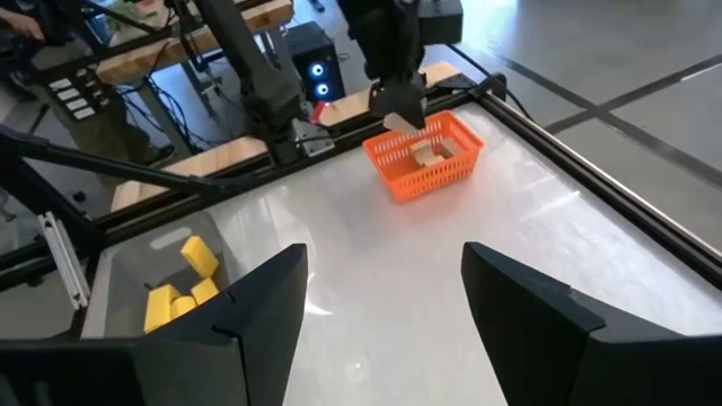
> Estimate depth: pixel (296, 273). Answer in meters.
0.088 m
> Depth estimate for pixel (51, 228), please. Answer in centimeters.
55.2 cm
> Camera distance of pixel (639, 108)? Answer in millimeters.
1863 mm
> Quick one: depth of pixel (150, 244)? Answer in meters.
0.624 m
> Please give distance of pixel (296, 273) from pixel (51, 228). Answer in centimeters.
65.1 cm
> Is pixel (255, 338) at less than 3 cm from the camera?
no
